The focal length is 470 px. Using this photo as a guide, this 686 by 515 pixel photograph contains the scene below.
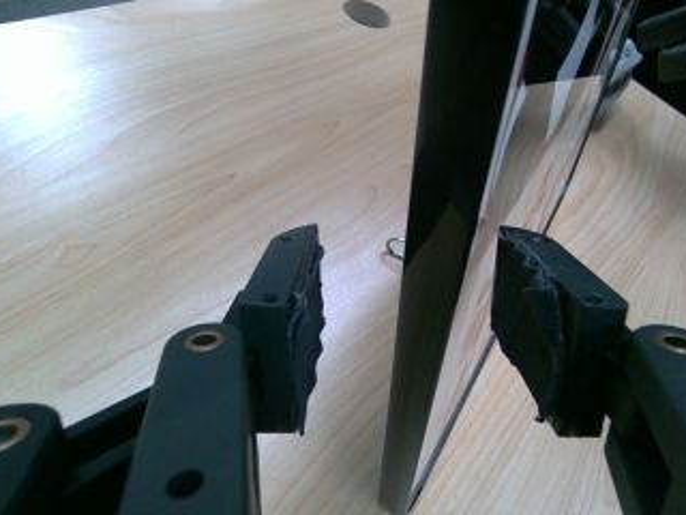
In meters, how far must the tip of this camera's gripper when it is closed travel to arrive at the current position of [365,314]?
0.153

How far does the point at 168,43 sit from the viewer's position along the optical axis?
0.352 meters

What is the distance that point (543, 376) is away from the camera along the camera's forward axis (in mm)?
81

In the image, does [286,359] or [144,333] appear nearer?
[286,359]

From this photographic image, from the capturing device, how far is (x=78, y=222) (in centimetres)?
25.0

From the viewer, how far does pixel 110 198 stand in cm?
26.3

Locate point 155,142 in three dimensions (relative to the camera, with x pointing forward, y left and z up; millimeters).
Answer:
(294, 117, 72)

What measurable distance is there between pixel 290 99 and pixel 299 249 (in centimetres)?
28.2

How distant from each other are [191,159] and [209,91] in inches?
2.76

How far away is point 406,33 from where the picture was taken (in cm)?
45.6

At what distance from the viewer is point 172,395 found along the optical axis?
62 mm

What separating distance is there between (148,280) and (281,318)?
7.37 inches

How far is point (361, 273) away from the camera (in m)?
0.278

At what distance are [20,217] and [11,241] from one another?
0.58 inches

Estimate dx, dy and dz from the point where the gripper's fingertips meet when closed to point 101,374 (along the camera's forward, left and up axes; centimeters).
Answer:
(9.8, 12.2, -4.6)

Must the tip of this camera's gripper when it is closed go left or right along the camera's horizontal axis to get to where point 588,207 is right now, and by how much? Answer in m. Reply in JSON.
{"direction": "right", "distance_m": 0.188}

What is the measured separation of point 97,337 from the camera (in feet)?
0.718

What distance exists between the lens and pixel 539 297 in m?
0.083

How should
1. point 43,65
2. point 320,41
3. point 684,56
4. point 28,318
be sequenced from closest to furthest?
1. point 28,318
2. point 43,65
3. point 684,56
4. point 320,41

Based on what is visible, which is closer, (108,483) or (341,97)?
(108,483)

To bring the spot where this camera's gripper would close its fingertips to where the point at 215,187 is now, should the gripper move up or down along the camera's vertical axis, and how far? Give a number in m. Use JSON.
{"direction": "up", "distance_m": 0.049}

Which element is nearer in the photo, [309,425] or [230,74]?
[309,425]

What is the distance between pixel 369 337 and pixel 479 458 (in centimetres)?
8.2

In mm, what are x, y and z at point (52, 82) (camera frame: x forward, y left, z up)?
(301, 185, 112)

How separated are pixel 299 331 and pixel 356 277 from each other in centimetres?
19.4

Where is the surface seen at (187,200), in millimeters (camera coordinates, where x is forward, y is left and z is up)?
(276, 91, 33)

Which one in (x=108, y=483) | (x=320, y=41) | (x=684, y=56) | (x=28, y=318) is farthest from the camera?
(x=320, y=41)
